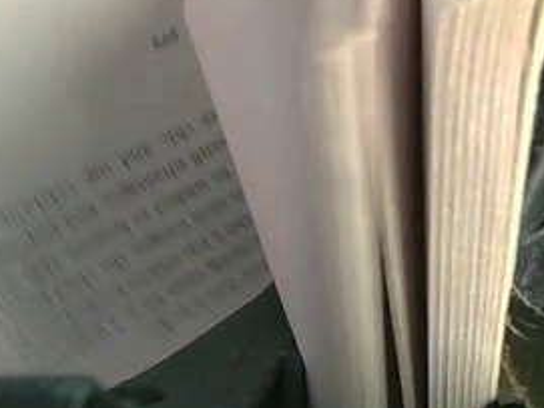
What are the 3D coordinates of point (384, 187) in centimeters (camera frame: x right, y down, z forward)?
(1.1, -0.2, 7.6)

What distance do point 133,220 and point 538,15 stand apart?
10.1cm

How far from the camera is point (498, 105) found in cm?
7.2

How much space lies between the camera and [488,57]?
7.0 centimetres

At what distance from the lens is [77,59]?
0.473ft

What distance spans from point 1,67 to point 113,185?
28 mm

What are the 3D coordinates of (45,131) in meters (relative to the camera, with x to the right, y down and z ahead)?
(-0.040, -0.013, 0.150)

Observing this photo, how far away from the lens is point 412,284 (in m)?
0.078

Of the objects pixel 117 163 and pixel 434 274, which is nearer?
pixel 434 274

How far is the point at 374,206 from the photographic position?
0.250ft

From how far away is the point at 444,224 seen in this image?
0.244 feet

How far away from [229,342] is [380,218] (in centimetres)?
2.9

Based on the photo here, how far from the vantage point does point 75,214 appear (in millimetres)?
156

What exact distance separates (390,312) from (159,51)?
3.20 inches

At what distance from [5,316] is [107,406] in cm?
13.1

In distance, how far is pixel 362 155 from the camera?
7.5 centimetres

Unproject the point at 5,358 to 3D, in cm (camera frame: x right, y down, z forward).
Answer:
(-5.1, 3.0, 16.5)

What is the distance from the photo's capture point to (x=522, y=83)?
2.84 inches

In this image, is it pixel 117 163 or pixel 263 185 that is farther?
pixel 117 163
